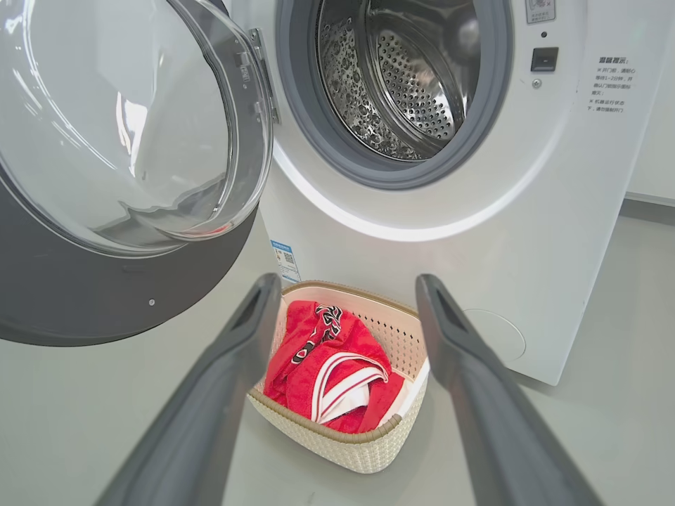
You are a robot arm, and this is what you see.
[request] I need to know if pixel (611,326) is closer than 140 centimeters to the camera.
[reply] Yes
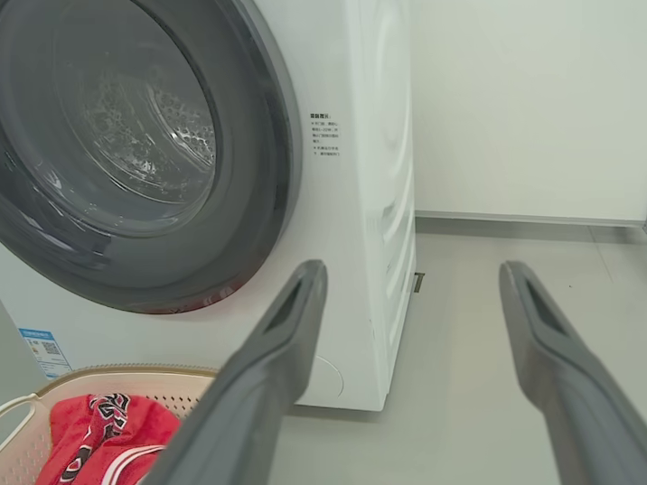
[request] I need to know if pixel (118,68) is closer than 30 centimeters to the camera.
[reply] No
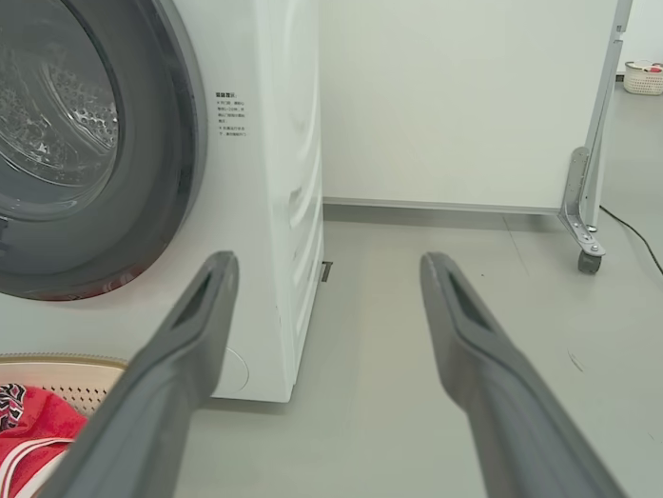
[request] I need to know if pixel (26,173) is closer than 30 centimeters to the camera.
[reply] No
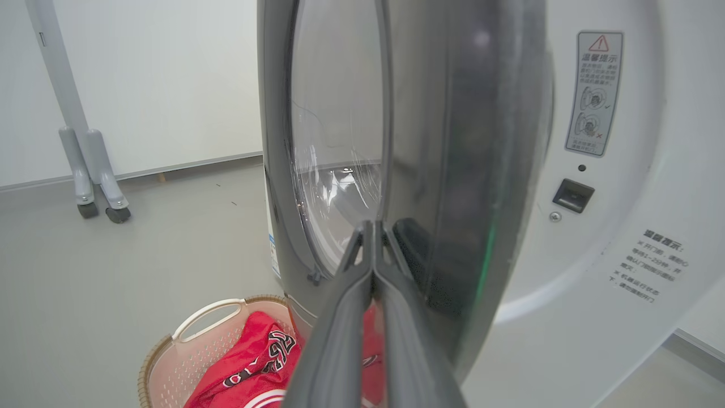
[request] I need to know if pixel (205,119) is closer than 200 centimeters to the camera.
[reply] Yes
